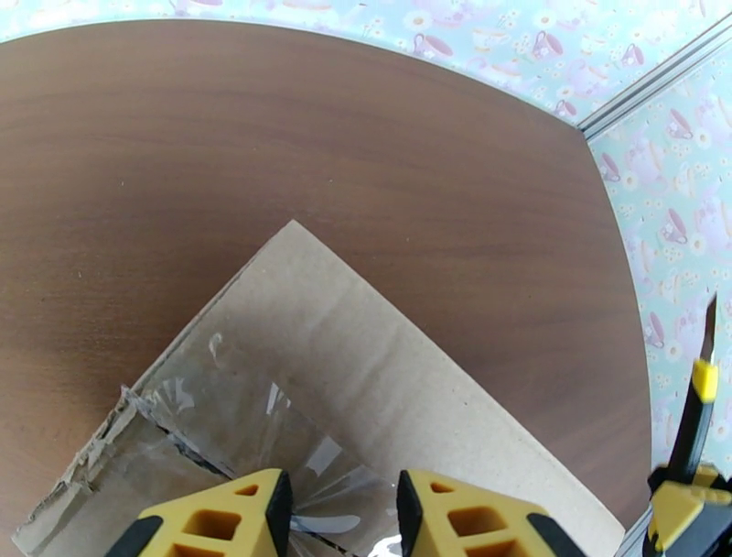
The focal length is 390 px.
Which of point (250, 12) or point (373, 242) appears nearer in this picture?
point (373, 242)

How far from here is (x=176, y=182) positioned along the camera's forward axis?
0.26 meters

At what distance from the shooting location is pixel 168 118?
27.2 centimetres

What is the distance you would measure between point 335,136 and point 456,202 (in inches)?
5.30

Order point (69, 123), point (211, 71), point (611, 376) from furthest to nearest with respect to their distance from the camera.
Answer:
point (611, 376), point (211, 71), point (69, 123)

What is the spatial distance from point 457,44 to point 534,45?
0.13 m

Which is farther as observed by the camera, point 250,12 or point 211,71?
point 250,12

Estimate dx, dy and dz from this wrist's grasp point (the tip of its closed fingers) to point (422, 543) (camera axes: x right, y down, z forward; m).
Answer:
(0.012, 0.001, -0.028)

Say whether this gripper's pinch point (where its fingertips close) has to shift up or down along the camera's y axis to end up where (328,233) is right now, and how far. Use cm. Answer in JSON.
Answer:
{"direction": "up", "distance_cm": 9.1}

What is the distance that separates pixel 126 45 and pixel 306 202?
258 millimetres

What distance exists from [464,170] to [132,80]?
34.7 cm

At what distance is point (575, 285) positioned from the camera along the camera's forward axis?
0.42m

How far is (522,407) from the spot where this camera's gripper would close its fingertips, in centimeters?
30.0

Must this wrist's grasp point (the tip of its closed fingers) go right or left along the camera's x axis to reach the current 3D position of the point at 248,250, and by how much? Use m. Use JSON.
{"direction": "left", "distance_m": 0.073}

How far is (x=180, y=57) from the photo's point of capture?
292mm

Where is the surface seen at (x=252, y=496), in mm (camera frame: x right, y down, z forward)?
(-20, 45, 72)

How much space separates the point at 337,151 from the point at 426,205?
96 millimetres

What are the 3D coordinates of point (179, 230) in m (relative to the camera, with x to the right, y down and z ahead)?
(-0.119, -0.041, 0.255)

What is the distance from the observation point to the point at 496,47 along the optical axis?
1.445ft

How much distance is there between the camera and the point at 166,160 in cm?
26.3

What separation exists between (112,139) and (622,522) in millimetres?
772

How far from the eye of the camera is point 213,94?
0.966ft

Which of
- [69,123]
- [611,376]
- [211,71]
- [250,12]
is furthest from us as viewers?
[611,376]

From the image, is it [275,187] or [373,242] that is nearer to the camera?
[275,187]

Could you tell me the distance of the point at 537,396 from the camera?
1.124 ft

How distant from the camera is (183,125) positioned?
10.87 inches

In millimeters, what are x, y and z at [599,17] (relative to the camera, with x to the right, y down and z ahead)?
(371, -396, 346)
